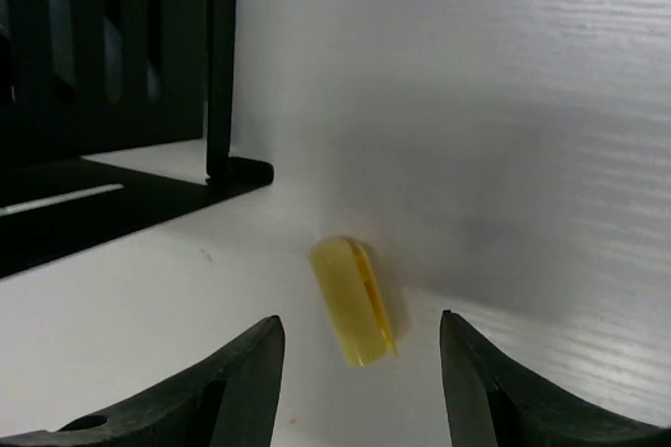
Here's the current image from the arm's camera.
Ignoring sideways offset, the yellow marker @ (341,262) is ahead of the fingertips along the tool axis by 2.0 centimeters.
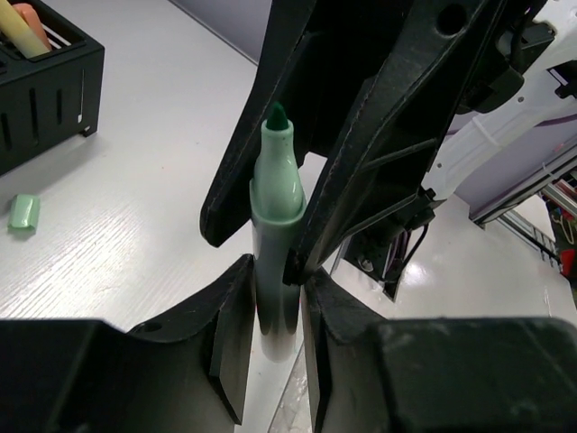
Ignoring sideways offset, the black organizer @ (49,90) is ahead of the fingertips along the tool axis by 24.2 centimeters.
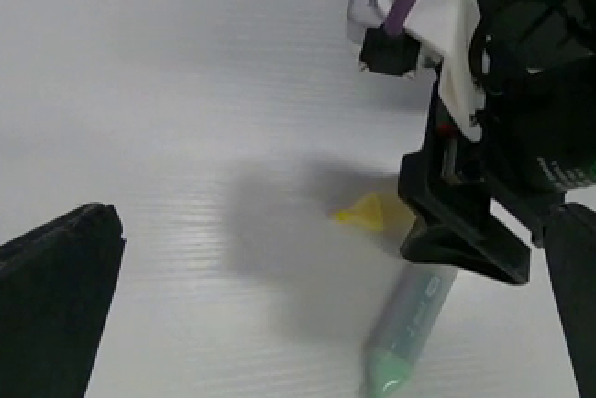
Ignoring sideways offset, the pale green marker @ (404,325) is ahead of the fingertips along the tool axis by 8.6 centimeters.
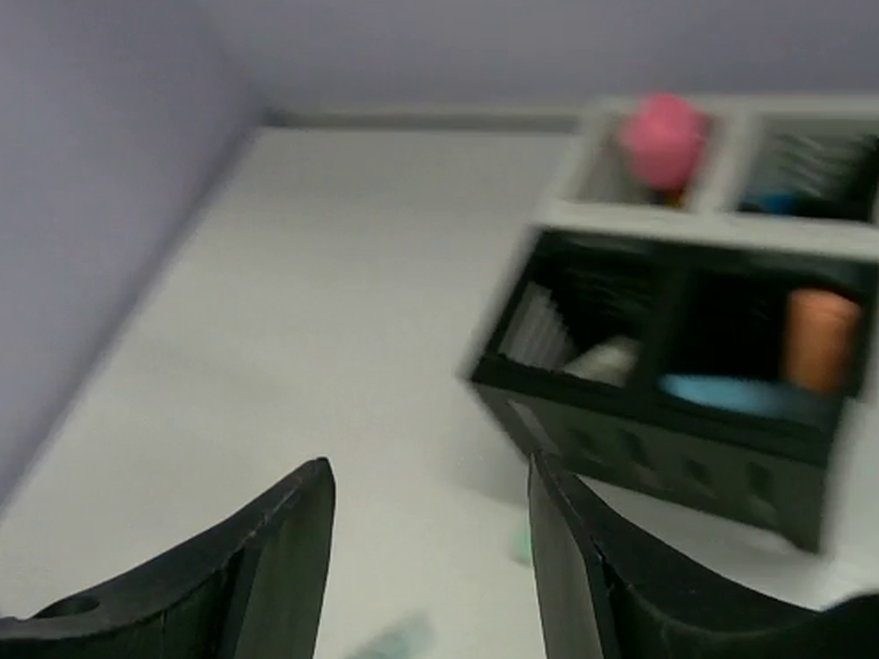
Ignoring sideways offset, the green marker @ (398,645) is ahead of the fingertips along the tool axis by 8.2 centimeters.
